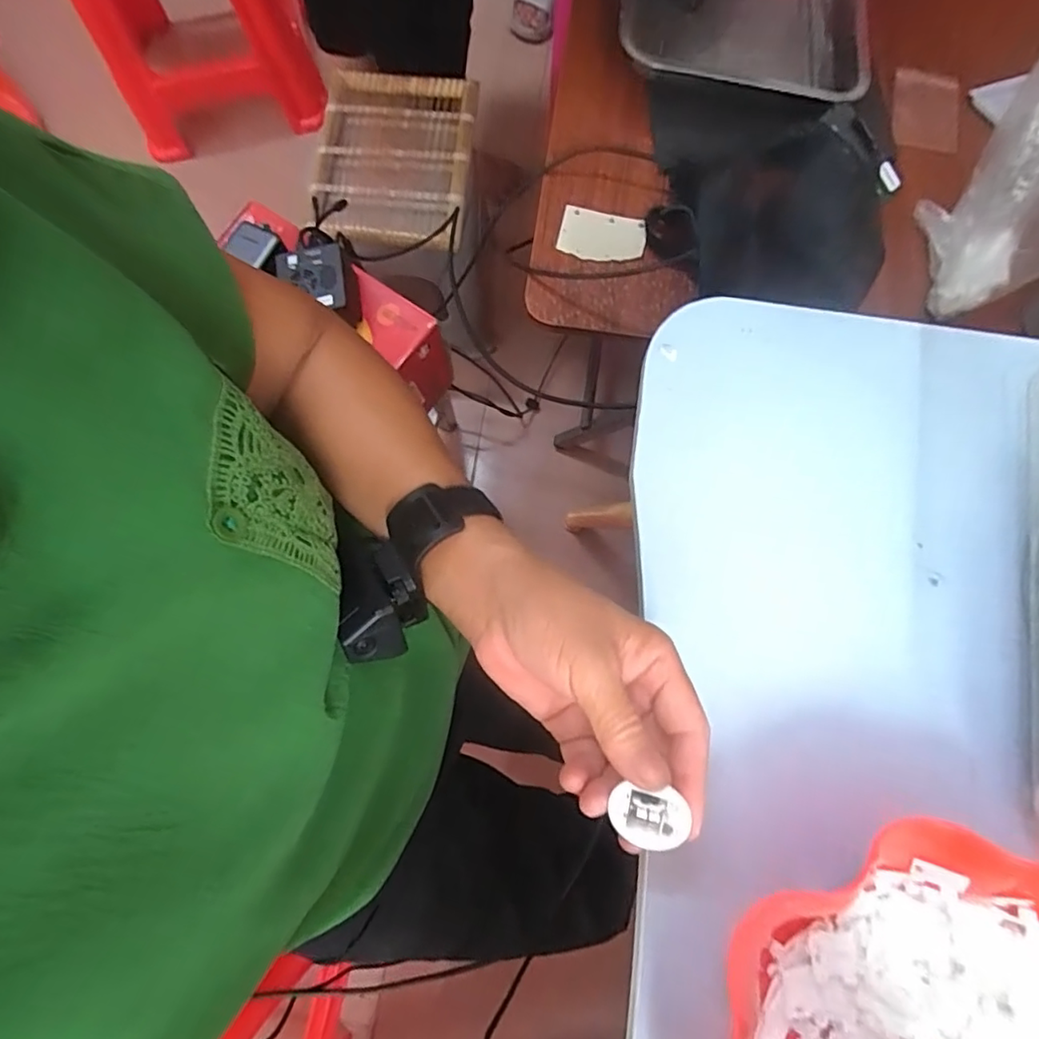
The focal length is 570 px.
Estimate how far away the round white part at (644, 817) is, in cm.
23.8
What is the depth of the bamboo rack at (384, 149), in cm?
87.4
